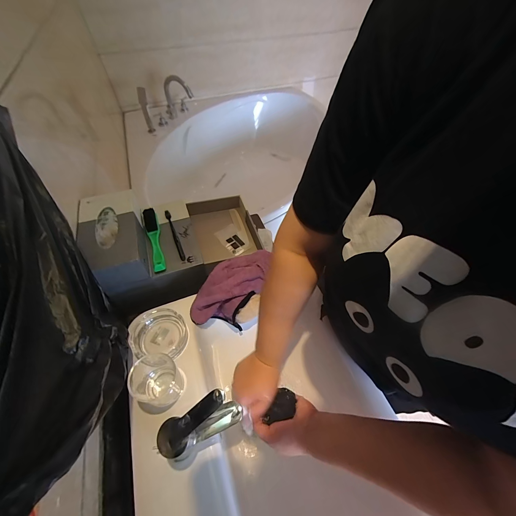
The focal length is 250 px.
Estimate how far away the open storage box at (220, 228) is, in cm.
71.4
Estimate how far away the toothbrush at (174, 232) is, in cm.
64.7
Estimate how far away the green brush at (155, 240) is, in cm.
62.6
